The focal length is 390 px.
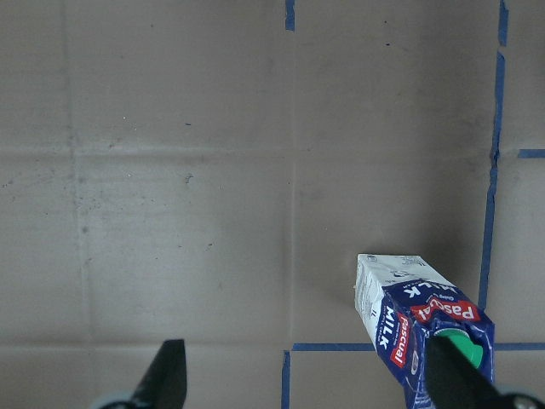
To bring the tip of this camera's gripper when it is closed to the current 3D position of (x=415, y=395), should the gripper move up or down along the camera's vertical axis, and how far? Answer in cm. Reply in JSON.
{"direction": "down", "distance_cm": 8.3}

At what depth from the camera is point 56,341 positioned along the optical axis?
1.592 feet

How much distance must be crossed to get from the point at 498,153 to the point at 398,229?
0.144m

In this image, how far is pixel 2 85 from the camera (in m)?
0.441

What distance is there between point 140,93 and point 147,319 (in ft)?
0.882

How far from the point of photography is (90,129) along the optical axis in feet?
1.473

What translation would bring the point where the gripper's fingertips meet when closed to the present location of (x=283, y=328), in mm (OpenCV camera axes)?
(-4, 96, 325)

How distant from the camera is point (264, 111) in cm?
44.8

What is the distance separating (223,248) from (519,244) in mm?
355

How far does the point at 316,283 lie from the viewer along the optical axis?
0.477m

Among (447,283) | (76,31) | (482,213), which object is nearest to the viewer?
(447,283)

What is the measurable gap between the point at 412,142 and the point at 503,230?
0.506ft

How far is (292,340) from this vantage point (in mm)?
487

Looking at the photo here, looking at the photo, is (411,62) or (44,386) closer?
(411,62)

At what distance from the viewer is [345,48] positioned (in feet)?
1.439

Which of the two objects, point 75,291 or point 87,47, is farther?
point 75,291

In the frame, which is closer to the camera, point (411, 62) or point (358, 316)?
point (411, 62)

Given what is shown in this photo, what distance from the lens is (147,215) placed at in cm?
46.4

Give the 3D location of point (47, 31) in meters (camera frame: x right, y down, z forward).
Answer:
(-0.255, -0.189, 0.433)

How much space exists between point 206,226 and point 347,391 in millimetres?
274

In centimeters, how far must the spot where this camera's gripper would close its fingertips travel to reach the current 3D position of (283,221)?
30.9

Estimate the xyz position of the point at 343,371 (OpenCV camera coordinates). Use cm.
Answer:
(8.3, 21.3, 49.3)

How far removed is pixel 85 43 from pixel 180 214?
8.50 inches

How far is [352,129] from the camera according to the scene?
45.1 centimetres

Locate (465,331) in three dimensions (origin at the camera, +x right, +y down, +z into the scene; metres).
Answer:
(0.141, 0.098, 0.296)

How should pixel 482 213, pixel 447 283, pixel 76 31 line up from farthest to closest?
pixel 482 213, pixel 76 31, pixel 447 283

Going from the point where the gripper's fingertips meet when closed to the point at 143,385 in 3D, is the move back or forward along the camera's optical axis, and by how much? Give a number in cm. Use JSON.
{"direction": "back", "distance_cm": 4.7}
